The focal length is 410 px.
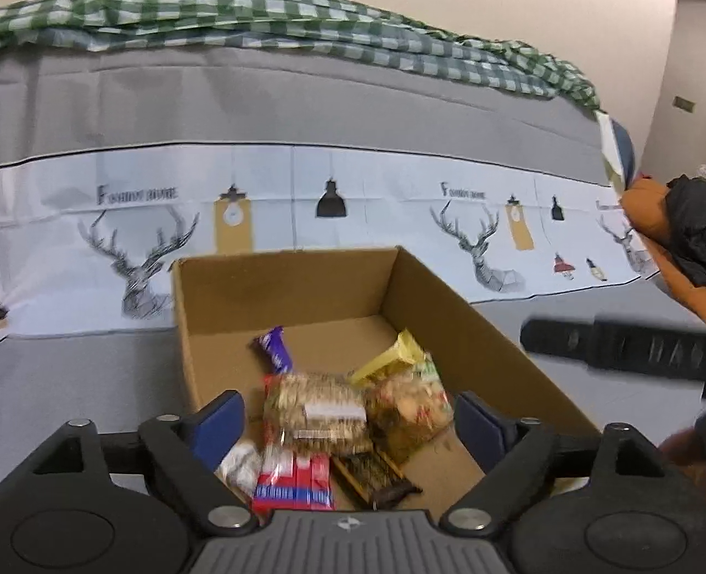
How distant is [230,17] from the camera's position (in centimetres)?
51.8

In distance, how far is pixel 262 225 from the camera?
62.2cm

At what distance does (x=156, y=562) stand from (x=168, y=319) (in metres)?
0.483

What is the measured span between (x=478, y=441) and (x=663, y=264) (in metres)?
1.183

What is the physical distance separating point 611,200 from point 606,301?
49.1 centimetres

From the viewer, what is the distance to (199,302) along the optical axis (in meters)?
0.414

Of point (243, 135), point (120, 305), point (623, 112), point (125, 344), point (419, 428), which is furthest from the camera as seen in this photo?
point (623, 112)

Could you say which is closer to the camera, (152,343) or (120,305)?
(152,343)

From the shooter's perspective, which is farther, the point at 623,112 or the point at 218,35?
the point at 623,112

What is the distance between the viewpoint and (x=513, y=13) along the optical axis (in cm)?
90.8

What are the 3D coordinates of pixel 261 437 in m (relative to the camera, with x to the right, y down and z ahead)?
(-0.079, 0.128, 0.326)

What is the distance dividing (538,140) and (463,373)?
2.534 feet

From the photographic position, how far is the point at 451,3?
2.694 feet

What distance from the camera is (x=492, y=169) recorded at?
83.3 cm

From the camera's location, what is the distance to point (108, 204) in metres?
0.515

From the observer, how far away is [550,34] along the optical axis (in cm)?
99.8

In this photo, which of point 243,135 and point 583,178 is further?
point 583,178

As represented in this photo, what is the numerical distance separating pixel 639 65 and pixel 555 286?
1424mm

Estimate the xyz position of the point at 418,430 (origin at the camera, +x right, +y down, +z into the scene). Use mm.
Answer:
(52, 114, 309)

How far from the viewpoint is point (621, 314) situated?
721 mm

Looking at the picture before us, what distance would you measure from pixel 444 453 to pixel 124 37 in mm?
679

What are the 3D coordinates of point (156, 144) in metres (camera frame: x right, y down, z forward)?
(-0.289, -0.212, 0.528)

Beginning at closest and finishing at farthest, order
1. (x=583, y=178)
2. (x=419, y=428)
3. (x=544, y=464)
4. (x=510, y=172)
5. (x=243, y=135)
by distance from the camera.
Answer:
(x=544, y=464) → (x=419, y=428) → (x=243, y=135) → (x=510, y=172) → (x=583, y=178)
